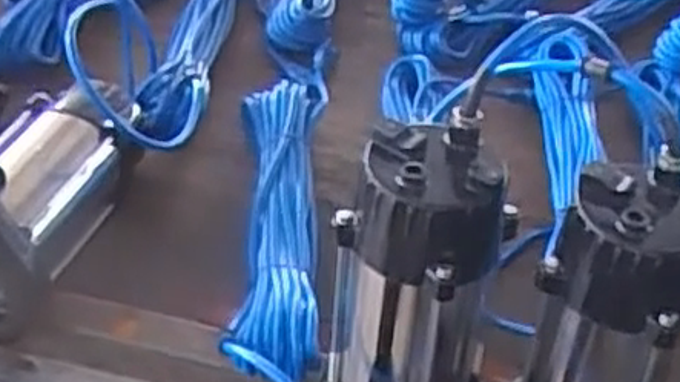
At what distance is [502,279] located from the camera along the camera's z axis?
0.891m

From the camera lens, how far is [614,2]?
1163 mm

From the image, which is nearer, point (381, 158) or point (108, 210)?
point (381, 158)

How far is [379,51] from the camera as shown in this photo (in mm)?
1141

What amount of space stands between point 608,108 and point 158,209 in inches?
17.52

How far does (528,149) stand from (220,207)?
0.292m

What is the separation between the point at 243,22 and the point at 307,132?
208 millimetres

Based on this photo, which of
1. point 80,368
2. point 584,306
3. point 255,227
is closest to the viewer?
point 584,306

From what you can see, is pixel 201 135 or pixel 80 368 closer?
pixel 80 368

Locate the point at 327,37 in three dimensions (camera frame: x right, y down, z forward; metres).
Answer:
(-0.013, -0.161, 1.092)

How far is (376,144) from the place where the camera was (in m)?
0.613

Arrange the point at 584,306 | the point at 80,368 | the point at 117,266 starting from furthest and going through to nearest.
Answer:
the point at 117,266 > the point at 80,368 > the point at 584,306

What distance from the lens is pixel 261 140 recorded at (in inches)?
38.02

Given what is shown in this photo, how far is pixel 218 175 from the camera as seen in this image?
963 mm

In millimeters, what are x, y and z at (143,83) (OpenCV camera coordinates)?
(-178, -98, 954)

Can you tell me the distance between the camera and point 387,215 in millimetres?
590

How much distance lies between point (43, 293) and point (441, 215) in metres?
0.347

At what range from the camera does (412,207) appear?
0.577m

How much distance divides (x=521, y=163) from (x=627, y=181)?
0.379m

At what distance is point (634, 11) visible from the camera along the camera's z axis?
1.161 meters

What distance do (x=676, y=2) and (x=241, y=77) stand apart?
499mm

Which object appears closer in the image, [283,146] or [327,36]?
[283,146]

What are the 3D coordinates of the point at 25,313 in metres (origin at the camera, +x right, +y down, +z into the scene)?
(-0.236, 0.092, 0.796)
